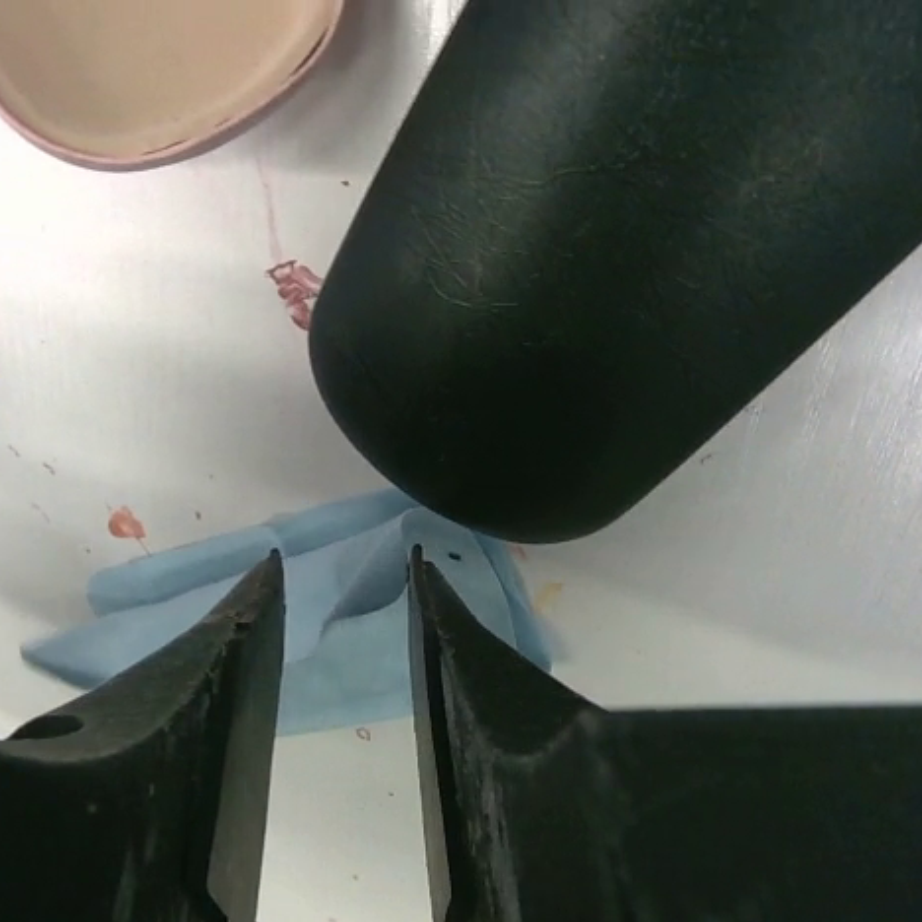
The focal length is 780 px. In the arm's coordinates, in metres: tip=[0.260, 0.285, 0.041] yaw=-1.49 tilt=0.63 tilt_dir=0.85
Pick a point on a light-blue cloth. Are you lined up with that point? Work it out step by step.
Light-blue cloth: pixel (343, 550)
Going straight down, the gripper lands at: (401, 523)
Error right in the picture ≈ -0.015 m
Error up in the picture ≈ -0.011 m
Picture right, in the arm's axes = (cos(yaw), sin(yaw)) = (cos(-1.49), sin(-1.49)) = (0.081, -0.997)
Picture up, in the arm's axes = (-sin(yaw), cos(yaw)) = (0.997, 0.081)
Move = error right × picture right + error up × picture up = -0.015 × (0.081, -0.997) + (-0.011) × (0.997, 0.081) = (-0.012, 0.014) m
New position = tip + move = (0.260, 0.285) + (-0.012, 0.014) = (0.248, 0.299) m
Length of the move = √((-0.012)² + 0.014²) = 0.018 m
Lined up (within 0.02 m)? 0.018 < 0.02, so yes
